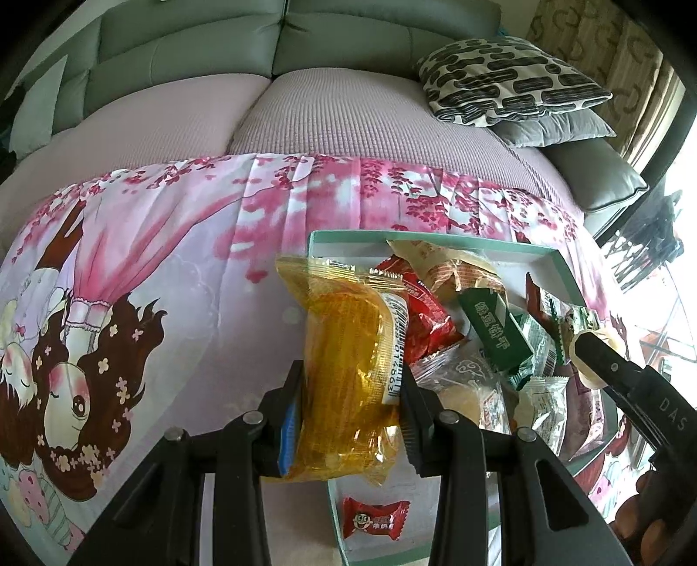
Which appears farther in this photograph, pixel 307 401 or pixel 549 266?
pixel 549 266

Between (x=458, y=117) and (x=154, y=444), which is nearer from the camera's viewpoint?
(x=154, y=444)

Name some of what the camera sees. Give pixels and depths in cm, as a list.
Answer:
- red pack (427,318): 15.1 cm
- dark green pack (495,331): 15.0 cm
- yellow pack (349,370): 9.5 cm
- red candy (375,518): 11.7 cm
- pink printed cloth (182,270): 19.2 cm

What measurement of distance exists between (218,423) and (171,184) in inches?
10.05

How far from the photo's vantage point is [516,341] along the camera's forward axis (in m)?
0.139

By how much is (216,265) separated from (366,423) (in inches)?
6.79

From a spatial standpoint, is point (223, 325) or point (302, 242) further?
point (302, 242)

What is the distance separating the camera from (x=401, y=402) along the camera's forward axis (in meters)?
0.094

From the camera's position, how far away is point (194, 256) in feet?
0.655

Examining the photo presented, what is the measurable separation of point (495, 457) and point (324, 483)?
118 millimetres

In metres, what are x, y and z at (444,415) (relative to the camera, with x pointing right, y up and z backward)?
(0.031, -0.037, -0.077)

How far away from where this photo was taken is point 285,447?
2.80 inches

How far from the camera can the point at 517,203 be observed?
32.2 cm

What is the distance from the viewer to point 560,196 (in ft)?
1.374

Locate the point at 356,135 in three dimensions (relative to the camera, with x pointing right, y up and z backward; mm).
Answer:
(14, 241, -339)

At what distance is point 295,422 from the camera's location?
0.085 metres

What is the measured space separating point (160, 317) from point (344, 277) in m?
0.157

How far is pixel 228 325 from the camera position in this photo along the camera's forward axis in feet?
0.585
